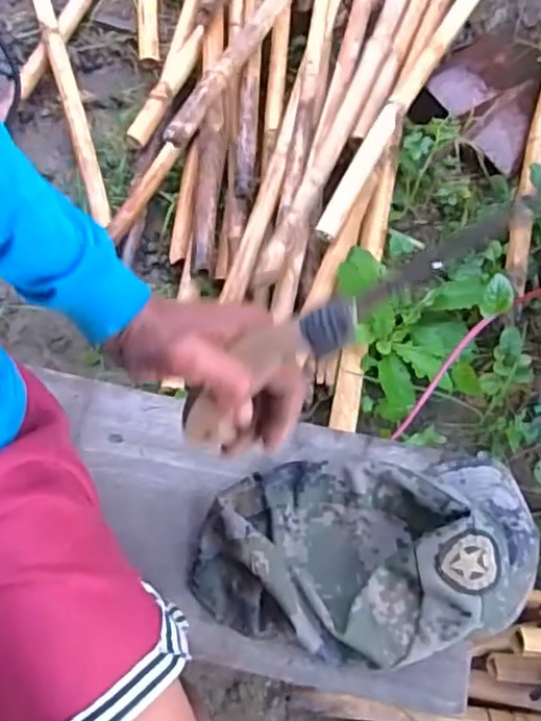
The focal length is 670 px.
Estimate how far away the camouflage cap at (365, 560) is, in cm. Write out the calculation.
Endpoints: (191, 562), (538, 560)
Real size ≈ 27.4 cm
Size in pixels = √((538 − 191)² + (562 − 560)²) = 347 px
Depth = focal length × real size ÷ size in pixels = 670 × 27.4 ÷ 347 = 52.9 cm
